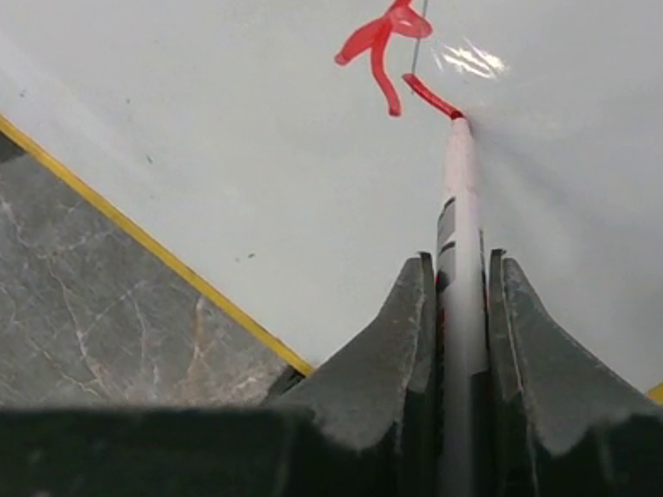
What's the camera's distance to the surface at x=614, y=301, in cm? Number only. 20.1
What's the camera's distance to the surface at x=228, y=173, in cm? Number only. 23.9
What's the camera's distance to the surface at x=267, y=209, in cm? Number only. 24.0
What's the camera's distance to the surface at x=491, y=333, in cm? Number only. 11.5
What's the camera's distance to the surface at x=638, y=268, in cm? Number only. 19.1
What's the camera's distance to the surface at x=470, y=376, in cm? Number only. 11.0
